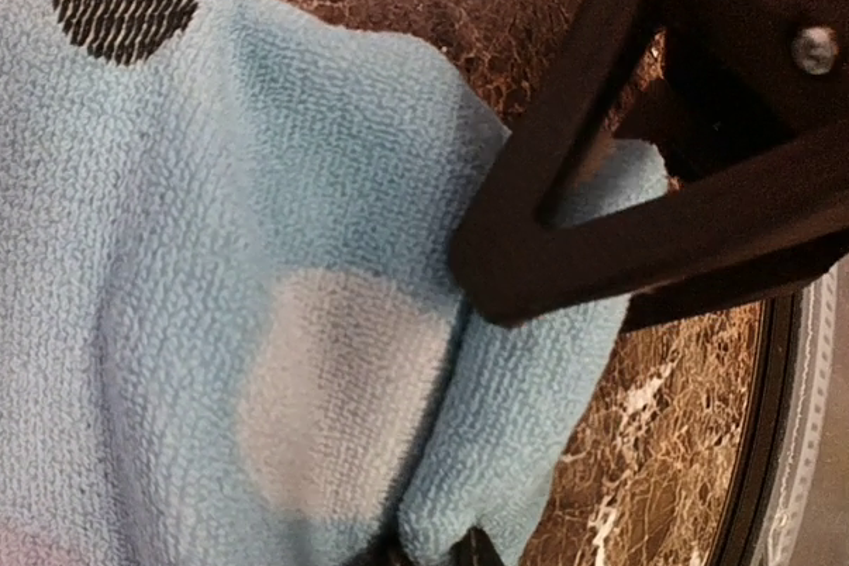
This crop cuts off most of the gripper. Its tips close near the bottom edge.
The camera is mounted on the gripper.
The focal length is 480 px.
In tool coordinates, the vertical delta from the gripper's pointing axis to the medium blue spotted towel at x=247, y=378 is 5 cm up.
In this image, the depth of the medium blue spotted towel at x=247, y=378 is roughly 7 cm.
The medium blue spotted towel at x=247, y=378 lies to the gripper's left.
